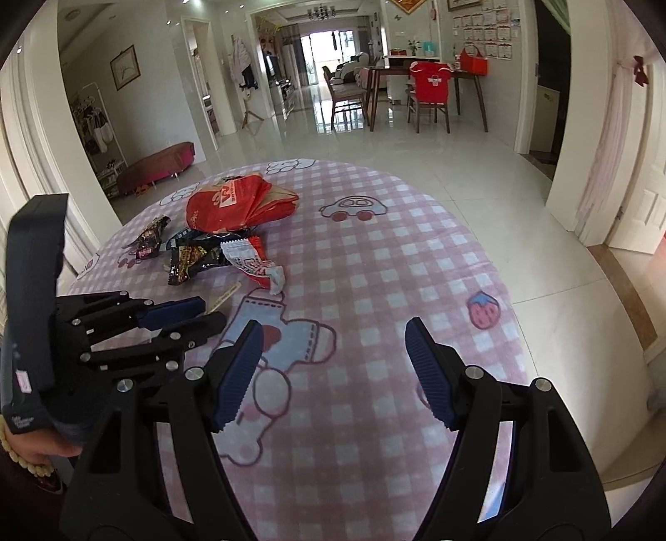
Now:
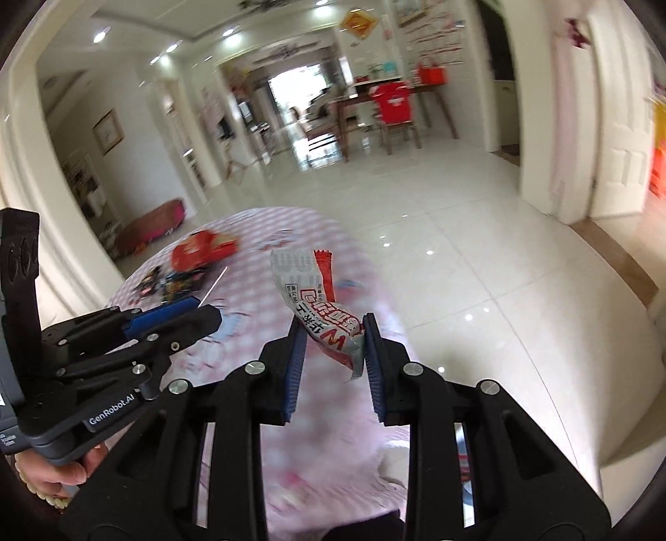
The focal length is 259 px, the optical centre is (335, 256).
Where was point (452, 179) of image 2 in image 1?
[478, 171]
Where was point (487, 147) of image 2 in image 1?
[517, 148]
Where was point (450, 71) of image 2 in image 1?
[494, 65]
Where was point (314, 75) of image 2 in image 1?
[345, 41]
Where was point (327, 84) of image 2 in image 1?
[357, 52]
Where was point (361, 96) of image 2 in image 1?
[396, 69]
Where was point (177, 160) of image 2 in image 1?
[194, 103]
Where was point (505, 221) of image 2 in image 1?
[527, 226]
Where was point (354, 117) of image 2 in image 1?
[385, 89]
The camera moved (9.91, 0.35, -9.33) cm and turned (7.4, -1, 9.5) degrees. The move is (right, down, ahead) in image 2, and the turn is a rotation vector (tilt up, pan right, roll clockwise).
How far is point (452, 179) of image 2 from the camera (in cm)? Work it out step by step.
Same point in image 1: (478, 171)
Lens distortion: too large to triangulate
Estimated depth ~ 184.6 cm
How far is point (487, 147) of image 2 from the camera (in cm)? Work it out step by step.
Same point in image 1: (517, 148)
Lens distortion: too large to triangulate
Estimated depth ~ 212.7 cm
